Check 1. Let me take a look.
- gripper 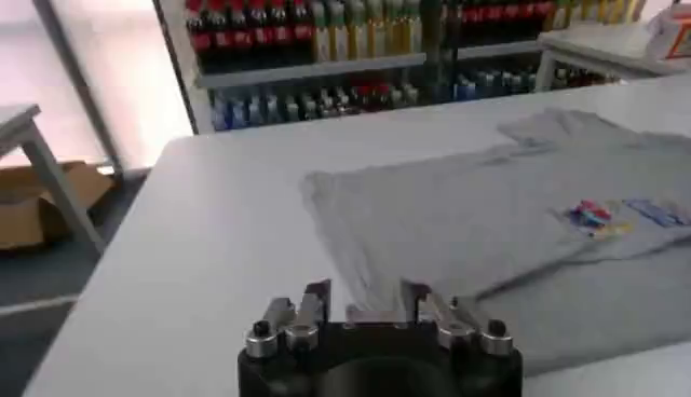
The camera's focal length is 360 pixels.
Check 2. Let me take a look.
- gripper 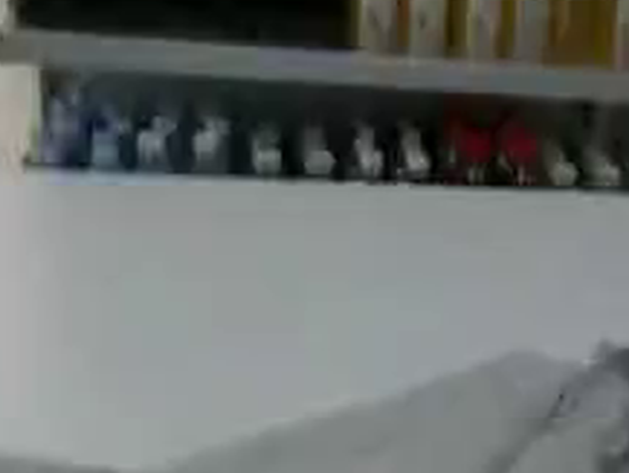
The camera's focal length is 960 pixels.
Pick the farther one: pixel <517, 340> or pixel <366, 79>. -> pixel <366, 79>
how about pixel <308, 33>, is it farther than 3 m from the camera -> no
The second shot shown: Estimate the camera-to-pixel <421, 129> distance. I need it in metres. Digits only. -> 1.546
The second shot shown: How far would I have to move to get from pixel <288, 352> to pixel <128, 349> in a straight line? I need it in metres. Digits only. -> 0.066
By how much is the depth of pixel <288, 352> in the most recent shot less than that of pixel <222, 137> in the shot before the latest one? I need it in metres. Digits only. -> 0.236
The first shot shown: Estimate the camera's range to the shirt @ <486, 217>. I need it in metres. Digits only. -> 0.419
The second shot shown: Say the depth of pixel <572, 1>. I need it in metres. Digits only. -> 1.328
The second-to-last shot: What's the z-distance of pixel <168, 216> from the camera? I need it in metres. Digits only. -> 0.463
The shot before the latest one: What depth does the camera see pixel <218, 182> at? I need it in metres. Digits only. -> 0.527
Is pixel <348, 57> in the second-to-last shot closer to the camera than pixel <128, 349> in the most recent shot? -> no
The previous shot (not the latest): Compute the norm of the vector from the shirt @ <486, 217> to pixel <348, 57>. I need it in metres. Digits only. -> 1.117
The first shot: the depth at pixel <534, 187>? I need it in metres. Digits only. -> 0.467
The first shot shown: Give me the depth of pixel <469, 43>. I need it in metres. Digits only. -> 1.423
